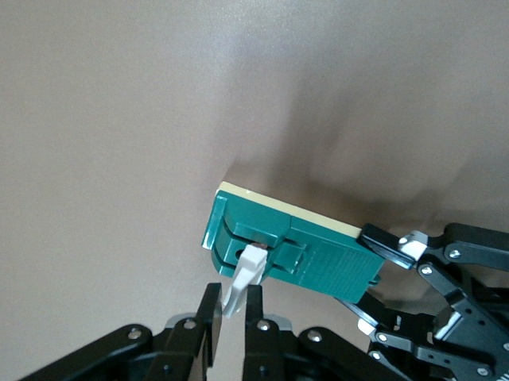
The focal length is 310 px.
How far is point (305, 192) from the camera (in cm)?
21.4
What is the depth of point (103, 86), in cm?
20.2
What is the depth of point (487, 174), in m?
0.196
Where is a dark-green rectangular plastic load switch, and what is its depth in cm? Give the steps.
Pixel: (315, 254)
Endpoints: (208, 223), (377, 279)
Apparent span = √((377 − 208)² + (279 − 223)²) = 178 px
Real span ≈ 11.9 cm
Distance from the camera = focal length × real span ÷ apparent span = 310 × 11.9 ÷ 178 = 20.7 cm
